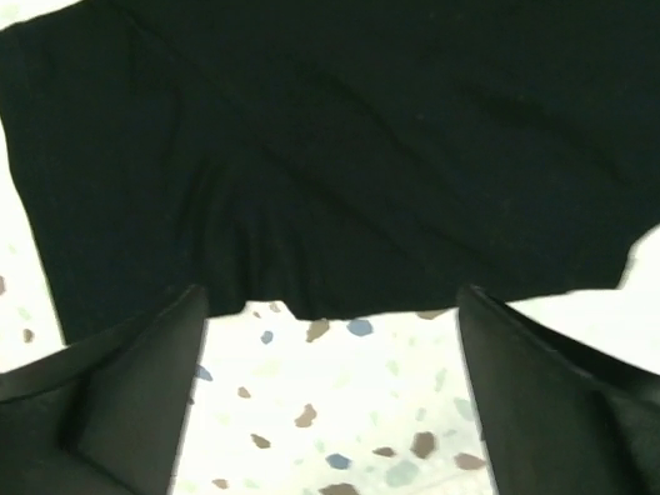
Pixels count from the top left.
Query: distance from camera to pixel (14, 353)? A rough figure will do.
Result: 12 inches
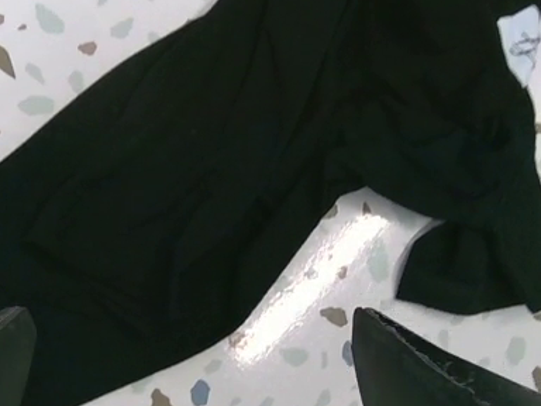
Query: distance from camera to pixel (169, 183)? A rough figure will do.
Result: 13 inches
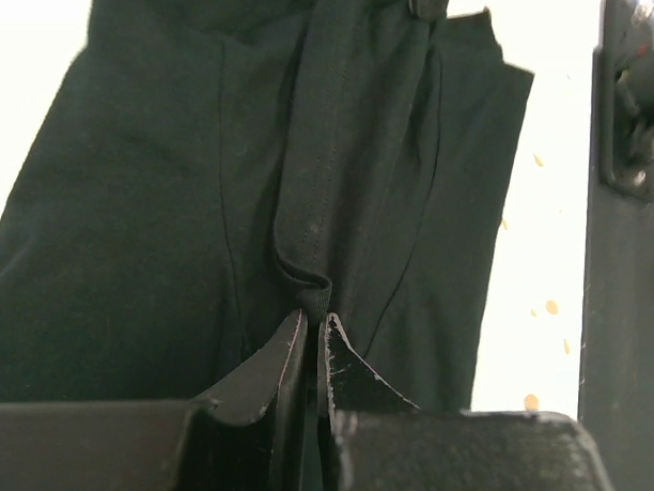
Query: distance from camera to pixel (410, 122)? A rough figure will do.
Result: 11 inches
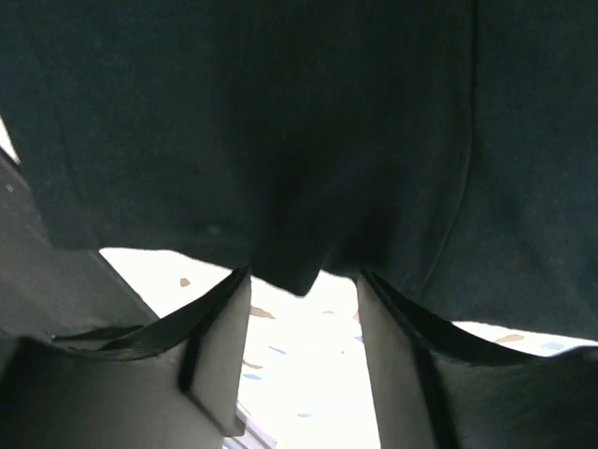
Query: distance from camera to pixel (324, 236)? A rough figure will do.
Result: 6 inches
